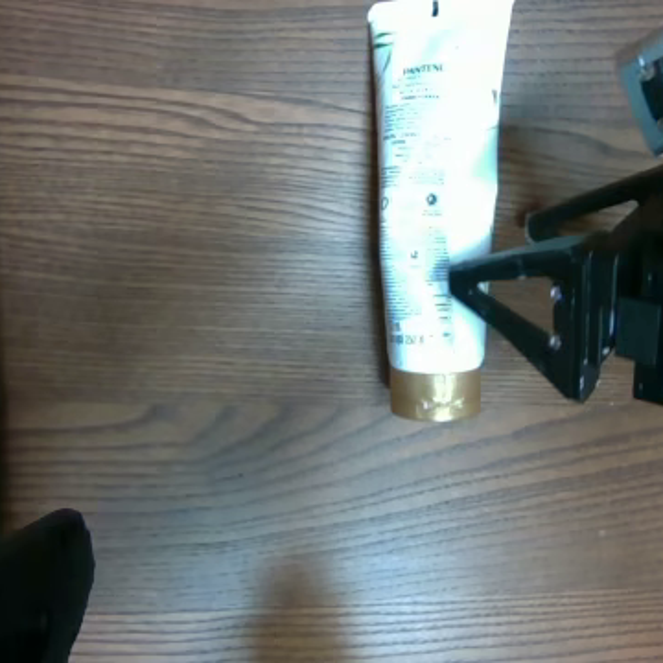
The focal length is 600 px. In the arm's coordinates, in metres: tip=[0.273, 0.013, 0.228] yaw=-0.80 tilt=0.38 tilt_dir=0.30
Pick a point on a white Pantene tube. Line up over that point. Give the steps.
White Pantene tube: pixel (439, 39)
Spot straight below the gripper: (316, 342)
Offset right in the picture ≈ 0.057 m
Offset up in the picture ≈ 0.149 m
Picture right, in the arm's axes = (cos(yaw), sin(yaw)) = (cos(-0.80), sin(-0.80)) = (0.697, -0.717)
Picture up, in the arm's axes = (-sin(yaw), cos(yaw)) = (0.717, 0.697)
Move = offset right * picture right + offset up * picture up = 0.057 * (0.697, -0.717) + 0.149 * (0.717, 0.697) = (0.147, 0.063) m
Target = tip + move = (0.273, 0.013) + (0.147, 0.063) = (0.420, 0.076) m
Length of the move = sqrt(0.147^2 + 0.063^2) = 0.160 m
Already lined up (within 0.02 m)? 0.160 >= 0.02, so no
